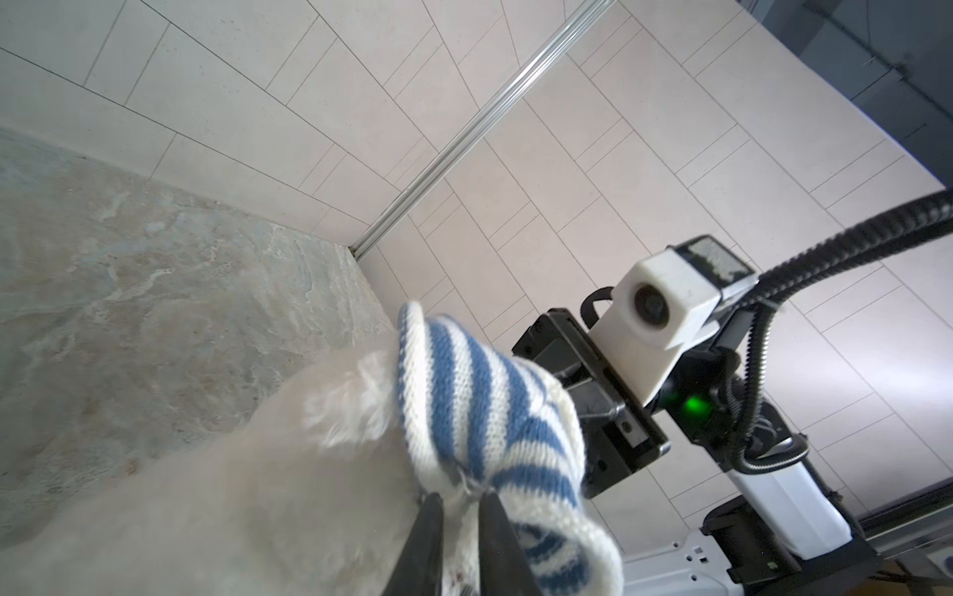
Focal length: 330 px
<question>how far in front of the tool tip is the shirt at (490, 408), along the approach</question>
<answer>I'd say 14 mm.</answer>
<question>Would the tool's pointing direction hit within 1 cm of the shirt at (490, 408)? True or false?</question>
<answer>False.</answer>
